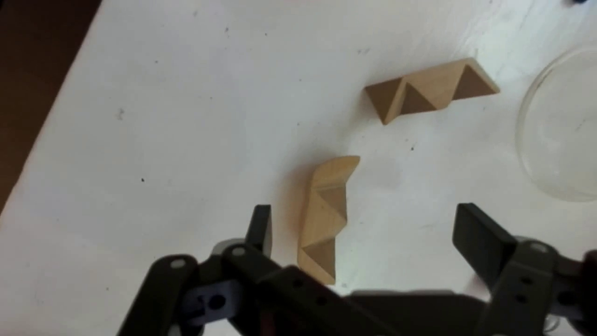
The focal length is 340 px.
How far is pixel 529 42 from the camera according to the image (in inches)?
7.43

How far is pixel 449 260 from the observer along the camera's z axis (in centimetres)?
21.7

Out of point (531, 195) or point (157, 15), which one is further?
point (531, 195)

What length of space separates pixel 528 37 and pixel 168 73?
19.5cm

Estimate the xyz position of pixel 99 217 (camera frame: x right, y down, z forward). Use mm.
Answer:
(-112, 26, 191)

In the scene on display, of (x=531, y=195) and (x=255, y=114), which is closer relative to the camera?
(x=255, y=114)

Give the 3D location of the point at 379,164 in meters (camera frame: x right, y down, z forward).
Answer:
(0.046, -0.003, 0.198)

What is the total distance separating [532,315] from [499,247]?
52 mm

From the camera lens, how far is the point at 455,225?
6.30 inches

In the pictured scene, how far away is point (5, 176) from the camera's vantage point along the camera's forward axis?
1.027m

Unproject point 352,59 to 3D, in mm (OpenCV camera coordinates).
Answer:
(28, -59, 183)

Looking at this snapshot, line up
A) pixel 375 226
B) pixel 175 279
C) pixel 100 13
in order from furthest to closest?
1. pixel 375 226
2. pixel 100 13
3. pixel 175 279

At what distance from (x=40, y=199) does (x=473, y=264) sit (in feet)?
0.718

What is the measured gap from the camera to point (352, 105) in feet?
0.618

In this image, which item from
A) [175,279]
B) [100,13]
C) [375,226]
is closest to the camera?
[175,279]

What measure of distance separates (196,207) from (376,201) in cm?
10.5

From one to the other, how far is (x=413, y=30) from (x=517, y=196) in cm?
12.0

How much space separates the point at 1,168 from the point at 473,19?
129.2 centimetres

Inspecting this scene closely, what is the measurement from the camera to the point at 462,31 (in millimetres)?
184

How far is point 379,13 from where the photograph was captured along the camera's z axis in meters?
0.178

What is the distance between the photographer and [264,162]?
192mm

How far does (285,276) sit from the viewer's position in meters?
0.095

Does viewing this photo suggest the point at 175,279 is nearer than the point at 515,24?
Yes
